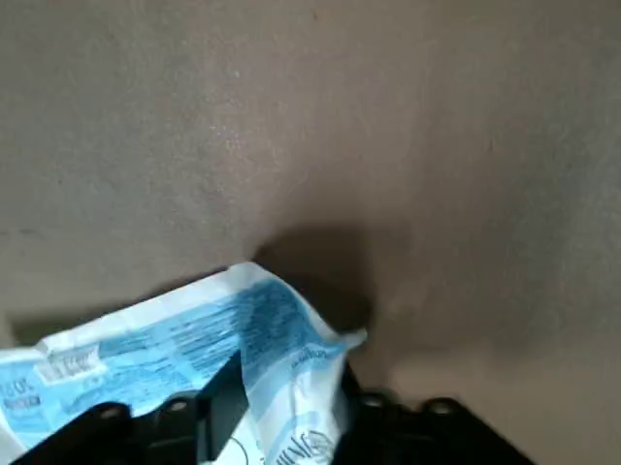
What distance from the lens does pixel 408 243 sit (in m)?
0.124

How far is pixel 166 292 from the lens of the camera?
154 mm

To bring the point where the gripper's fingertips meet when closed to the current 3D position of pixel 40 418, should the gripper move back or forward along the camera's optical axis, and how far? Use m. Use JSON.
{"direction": "forward", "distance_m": 0.019}

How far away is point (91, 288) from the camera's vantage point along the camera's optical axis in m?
0.163

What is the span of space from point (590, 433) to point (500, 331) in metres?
0.060

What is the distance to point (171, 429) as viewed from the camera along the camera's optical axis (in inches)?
3.70

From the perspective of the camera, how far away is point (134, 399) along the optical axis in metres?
0.158

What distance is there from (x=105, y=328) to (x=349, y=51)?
5.57 inches

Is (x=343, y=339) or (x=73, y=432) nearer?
(x=73, y=432)

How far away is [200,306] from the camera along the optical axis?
14.1 centimetres

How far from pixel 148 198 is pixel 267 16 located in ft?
0.244

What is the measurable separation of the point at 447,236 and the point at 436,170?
0.022 m

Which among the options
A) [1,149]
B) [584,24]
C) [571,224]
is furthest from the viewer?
[1,149]

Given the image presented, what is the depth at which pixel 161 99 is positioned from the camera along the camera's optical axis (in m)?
0.119

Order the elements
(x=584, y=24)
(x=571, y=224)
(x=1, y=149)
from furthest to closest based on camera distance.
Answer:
(x=1, y=149) > (x=571, y=224) > (x=584, y=24)

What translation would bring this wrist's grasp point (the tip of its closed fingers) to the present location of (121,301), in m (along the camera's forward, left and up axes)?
(0.007, 0.074, 0.025)

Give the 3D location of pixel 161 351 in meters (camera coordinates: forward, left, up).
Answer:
(0.149, 0.060, -0.047)

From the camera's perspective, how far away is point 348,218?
124 mm

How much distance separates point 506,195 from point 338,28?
0.223 feet

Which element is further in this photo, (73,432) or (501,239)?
(501,239)

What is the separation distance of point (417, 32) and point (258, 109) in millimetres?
49

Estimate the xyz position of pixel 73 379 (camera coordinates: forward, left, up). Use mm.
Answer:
(162, 104, -63)

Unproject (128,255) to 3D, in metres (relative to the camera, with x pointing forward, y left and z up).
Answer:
(0.150, 0.074, -0.009)

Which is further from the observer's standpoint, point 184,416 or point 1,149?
point 1,149

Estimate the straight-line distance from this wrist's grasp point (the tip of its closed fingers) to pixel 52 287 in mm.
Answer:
113

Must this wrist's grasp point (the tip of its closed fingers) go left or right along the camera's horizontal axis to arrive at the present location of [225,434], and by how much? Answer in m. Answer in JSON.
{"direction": "left", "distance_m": 0.021}

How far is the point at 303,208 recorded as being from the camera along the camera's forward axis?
0.414 feet
